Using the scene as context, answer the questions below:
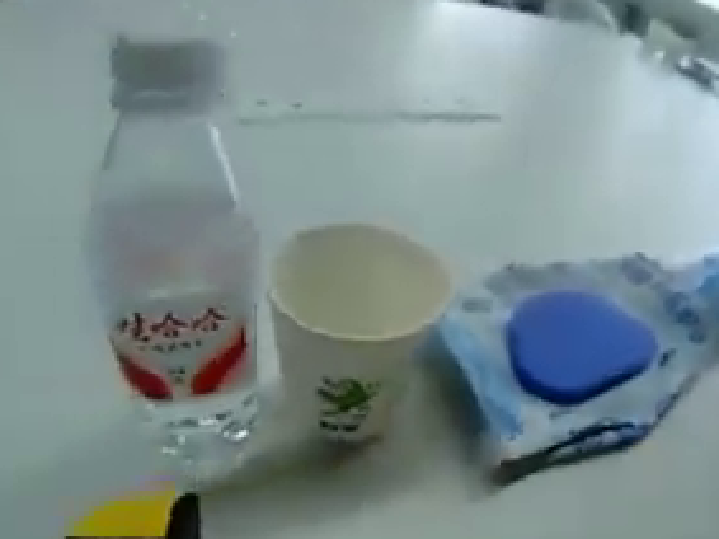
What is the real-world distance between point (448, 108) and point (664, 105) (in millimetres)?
499

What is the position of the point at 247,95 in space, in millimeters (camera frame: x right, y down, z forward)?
(-115, -168, 505)

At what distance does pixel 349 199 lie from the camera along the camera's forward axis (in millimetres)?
392

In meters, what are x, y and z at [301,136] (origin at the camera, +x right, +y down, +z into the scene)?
(-0.053, -0.114, 0.455)

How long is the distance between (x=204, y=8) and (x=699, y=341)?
2.542 ft

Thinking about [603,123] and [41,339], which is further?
[603,123]

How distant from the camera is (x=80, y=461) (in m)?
0.208

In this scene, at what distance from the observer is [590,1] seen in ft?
5.954

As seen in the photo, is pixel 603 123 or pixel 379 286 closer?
pixel 379 286

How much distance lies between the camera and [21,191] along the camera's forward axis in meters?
0.340

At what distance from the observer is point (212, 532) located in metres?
0.196

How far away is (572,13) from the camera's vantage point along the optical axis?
1.852 m

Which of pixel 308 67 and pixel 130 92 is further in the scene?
pixel 308 67

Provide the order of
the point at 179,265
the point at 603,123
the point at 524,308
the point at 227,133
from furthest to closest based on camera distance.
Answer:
1. the point at 603,123
2. the point at 227,133
3. the point at 524,308
4. the point at 179,265

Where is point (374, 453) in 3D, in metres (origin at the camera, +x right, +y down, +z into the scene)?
(0.005, 0.084, 0.238)

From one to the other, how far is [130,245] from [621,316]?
29.4 centimetres

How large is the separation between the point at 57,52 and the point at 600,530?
2.295 ft

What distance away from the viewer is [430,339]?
11.70 inches

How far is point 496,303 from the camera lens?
0.310 meters

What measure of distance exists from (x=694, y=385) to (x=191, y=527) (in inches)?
12.50

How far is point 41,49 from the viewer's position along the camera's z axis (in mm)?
549

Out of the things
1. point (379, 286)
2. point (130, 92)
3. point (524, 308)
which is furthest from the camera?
point (524, 308)

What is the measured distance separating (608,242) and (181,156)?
37.2 cm
